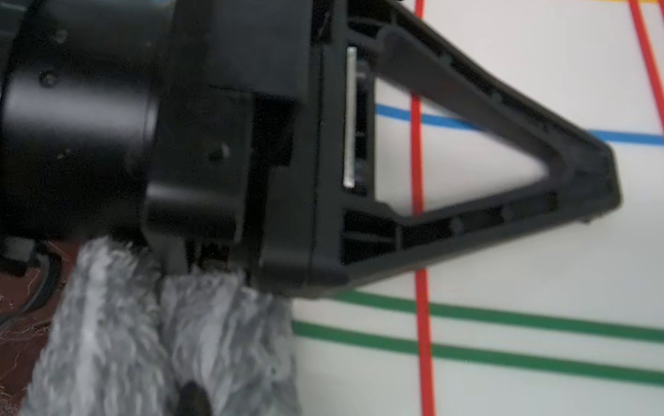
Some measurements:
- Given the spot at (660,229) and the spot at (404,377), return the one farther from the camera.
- The spot at (660,229).
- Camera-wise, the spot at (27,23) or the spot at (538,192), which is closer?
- The spot at (27,23) is nearer the lens.
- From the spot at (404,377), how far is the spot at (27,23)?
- The distance is about 9.7 centimeters.
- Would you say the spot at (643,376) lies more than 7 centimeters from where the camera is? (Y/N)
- Y
